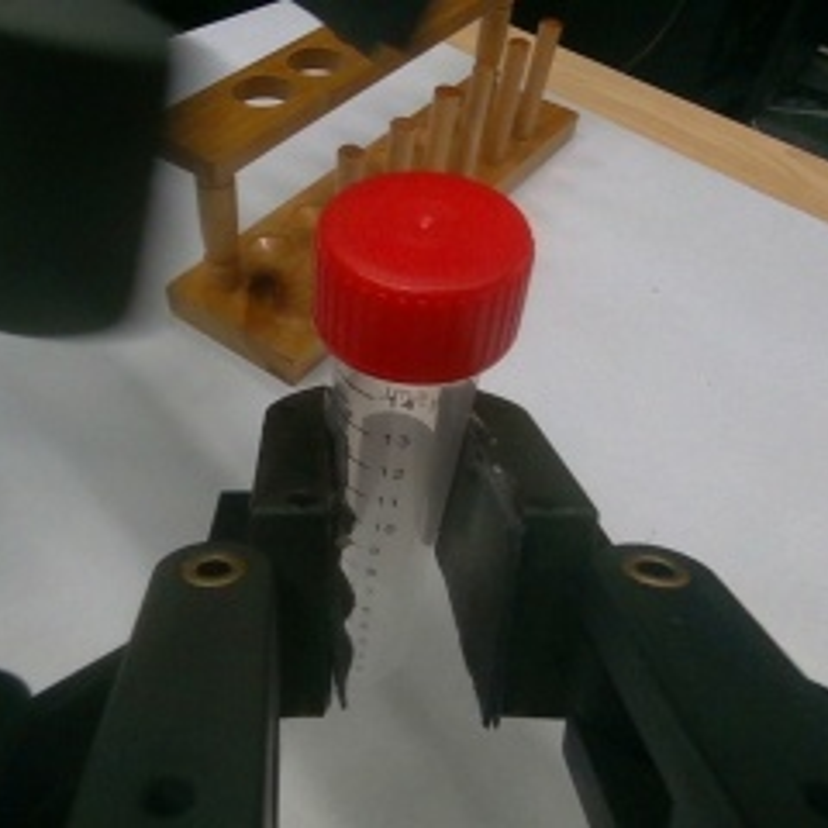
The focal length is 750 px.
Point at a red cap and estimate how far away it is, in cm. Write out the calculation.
Location: (426, 250)
Endpoints: (319, 277), (526, 277)
Span in pixels = 526 - 319 = 207 px
Actual span ≈ 1.6 cm
Depth = focal length · actual span / span in pixels = 750 · 1.6 / 207 = 5.8 cm
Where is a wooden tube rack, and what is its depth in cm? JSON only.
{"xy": [491, 129], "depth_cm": 35.0}
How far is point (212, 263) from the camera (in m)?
0.293
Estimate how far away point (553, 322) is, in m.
0.312
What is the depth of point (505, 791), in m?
0.194
